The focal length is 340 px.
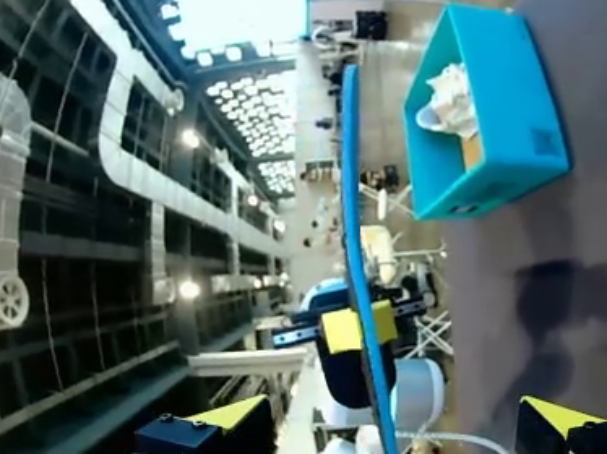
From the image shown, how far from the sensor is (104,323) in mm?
4478

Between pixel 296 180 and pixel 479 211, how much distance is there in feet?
22.443

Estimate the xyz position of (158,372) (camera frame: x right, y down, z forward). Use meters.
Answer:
(-2.789, 2.424, 5.435)

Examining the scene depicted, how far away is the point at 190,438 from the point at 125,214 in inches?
238.02

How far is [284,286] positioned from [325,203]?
1.985 metres

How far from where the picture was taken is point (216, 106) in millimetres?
7616

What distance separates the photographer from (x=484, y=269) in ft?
2.215

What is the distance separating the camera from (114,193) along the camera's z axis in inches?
197.91

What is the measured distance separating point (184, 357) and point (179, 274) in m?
1.592

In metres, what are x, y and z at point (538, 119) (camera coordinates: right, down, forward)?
(0.310, -0.166, 0.378)

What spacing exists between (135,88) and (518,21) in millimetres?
6419

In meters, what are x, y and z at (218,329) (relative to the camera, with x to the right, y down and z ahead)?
(-1.992, 2.196, 7.290)

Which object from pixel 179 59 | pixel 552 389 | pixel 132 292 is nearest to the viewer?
pixel 552 389

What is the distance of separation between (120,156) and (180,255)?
245.1 cm

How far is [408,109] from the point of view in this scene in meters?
0.774

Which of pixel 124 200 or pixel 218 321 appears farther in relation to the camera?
pixel 218 321

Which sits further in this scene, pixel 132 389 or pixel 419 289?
pixel 132 389

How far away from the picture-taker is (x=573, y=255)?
36.4 centimetres

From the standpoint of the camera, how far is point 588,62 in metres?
0.294

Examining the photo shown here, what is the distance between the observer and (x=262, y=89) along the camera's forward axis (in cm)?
744.9

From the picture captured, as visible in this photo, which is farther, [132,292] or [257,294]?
[257,294]

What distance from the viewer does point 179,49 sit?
592.0cm

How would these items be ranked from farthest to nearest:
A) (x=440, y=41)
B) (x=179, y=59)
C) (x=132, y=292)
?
(x=179, y=59) > (x=132, y=292) > (x=440, y=41)
